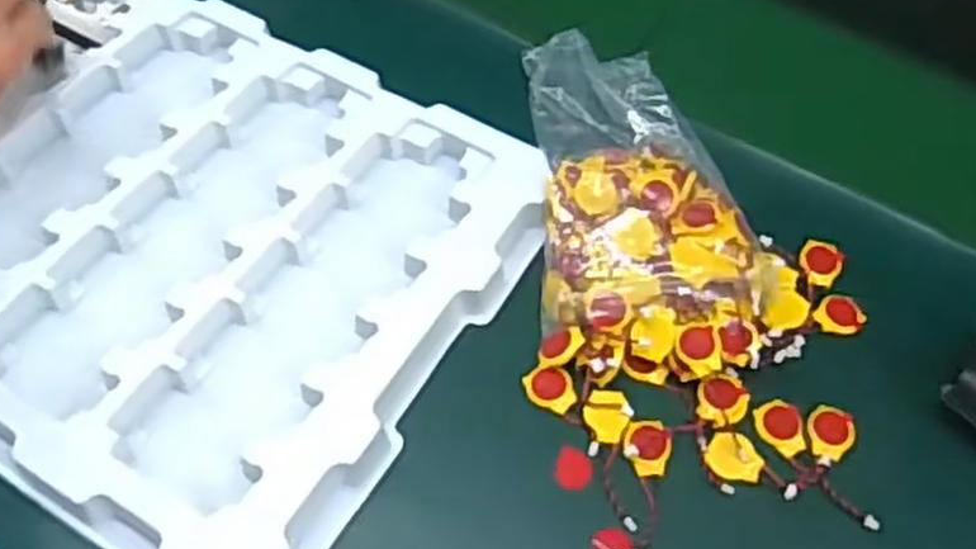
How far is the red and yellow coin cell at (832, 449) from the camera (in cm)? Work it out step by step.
Edge pixels: (834, 406), (865, 529)
Real size ~ 5.4 cm
Apparent size = sqrt((865 - 834)**2 + (529 - 406)**2) = 127 px
Focal length ~ 970 px
Depth = focal length * real size / apparent size = 970 * 5.4 / 127 = 41.2 cm
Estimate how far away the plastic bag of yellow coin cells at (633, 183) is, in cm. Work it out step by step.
Edge pixels: (575, 29), (575, 330)
Real size ~ 14.7 cm
Apparent size = 330 - 29 = 301 px
Depth = focal length * real size / apparent size = 970 * 14.7 / 301 = 47.4 cm
